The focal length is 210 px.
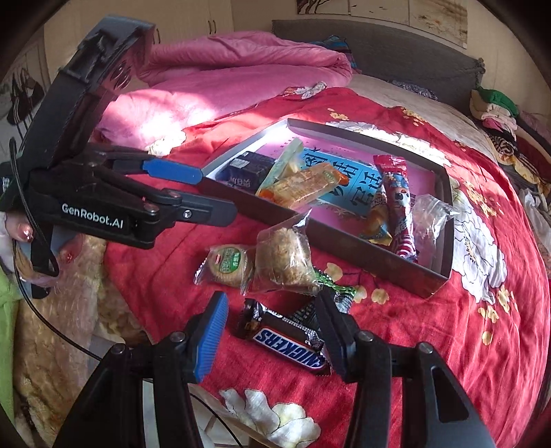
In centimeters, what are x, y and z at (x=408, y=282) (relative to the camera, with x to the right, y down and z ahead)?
(12.4, 3.7, 16.2)

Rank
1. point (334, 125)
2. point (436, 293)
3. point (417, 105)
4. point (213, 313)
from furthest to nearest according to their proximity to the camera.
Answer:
1. point (417, 105)
2. point (334, 125)
3. point (436, 293)
4. point (213, 313)

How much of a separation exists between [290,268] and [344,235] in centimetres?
5.6

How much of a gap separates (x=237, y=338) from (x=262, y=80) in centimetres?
66.5

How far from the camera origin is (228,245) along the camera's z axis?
0.190 metres

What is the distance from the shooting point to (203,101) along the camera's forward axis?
405mm

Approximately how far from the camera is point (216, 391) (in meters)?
0.138

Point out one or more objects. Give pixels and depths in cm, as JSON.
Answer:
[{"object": "dark tray", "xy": [344, 241], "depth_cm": 17.9}, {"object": "round cookie pack", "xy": [229, 264], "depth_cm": 17.9}]

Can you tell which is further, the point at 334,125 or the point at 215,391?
the point at 334,125

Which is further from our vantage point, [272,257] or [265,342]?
[272,257]

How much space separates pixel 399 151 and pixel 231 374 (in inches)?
14.84

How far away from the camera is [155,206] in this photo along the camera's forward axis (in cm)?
8.4

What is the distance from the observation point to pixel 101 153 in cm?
11.0

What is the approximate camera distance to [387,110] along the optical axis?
51.4 cm

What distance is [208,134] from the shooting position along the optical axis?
14.35 inches

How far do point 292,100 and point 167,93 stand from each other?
13.37 inches

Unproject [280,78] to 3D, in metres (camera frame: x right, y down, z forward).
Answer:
(0.024, -0.536, 0.543)

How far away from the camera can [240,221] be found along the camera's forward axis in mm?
236
